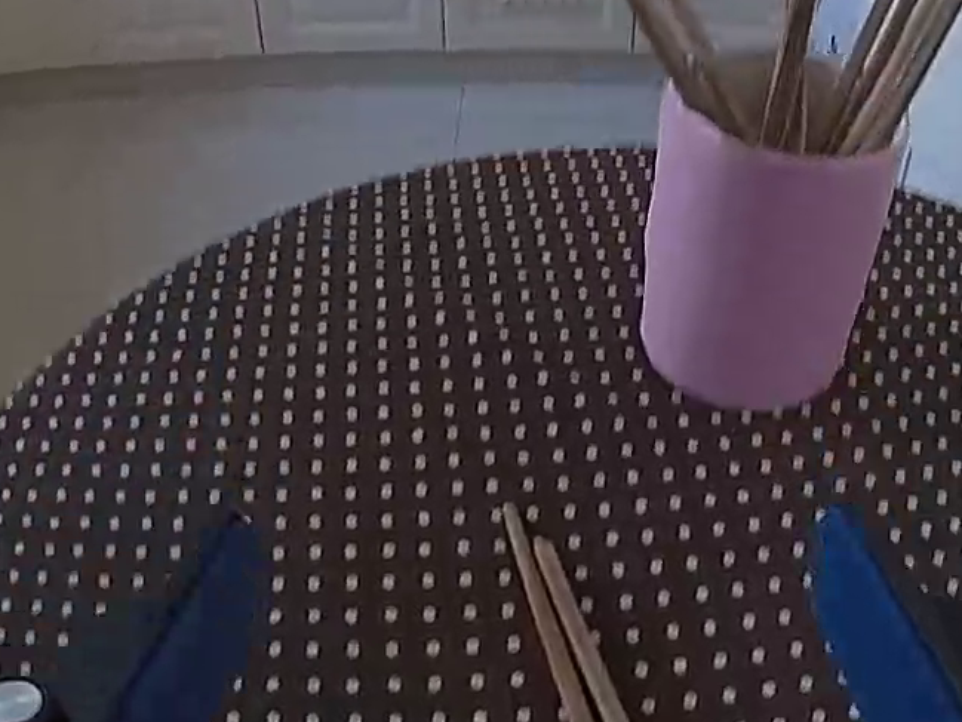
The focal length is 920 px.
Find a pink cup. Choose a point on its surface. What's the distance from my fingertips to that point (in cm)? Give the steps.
Where the fingertips would meet: at (537, 521), depth ~ 13.1 cm
Pink cup: at (758, 239), depth ~ 27.6 cm
Ahead = object depth - fingertip depth = 27.6 - 13.1 = 14.5 cm
Right of the fingertips ~ 6.7 cm
Down from the fingertips ~ -4.8 cm
Total distance = sqrt(ahead**2 + right**2 + down**2) = sqrt(14.5**2 + 6.7**2 + (-4.8)**2) = 16.7 cm
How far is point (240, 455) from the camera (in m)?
0.304
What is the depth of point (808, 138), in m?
0.285
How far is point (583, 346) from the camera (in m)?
0.349
